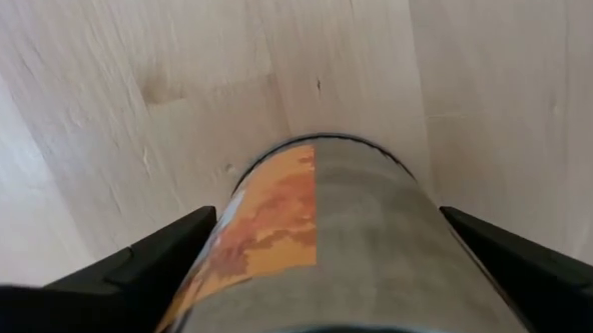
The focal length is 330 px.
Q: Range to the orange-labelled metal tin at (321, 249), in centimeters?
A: 6.1 centimeters
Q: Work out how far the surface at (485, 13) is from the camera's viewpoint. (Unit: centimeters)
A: 10.1 centimeters
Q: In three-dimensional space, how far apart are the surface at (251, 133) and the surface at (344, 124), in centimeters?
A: 3.3 centimeters
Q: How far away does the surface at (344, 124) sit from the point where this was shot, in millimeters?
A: 115 millimeters
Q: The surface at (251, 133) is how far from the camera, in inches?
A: 4.7 inches
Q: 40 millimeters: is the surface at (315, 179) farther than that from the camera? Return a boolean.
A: True
